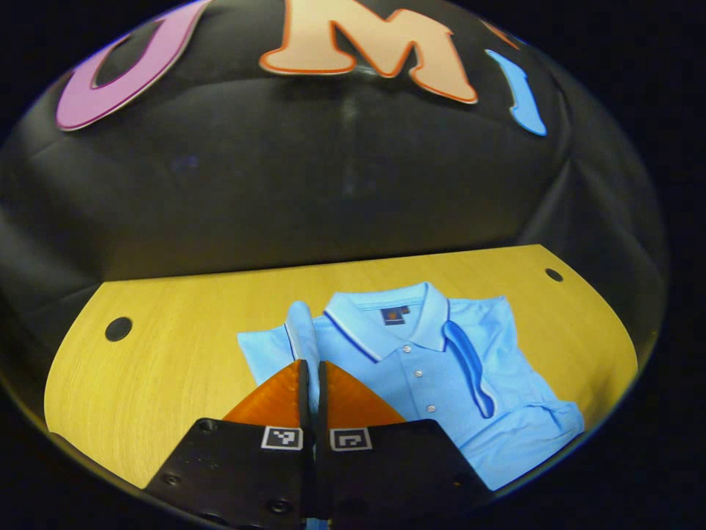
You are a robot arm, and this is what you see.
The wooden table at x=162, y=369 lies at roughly 6.6 inches from the camera.
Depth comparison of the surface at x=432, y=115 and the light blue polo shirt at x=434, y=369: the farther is the surface at x=432, y=115.
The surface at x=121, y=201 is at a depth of 7.3 inches.
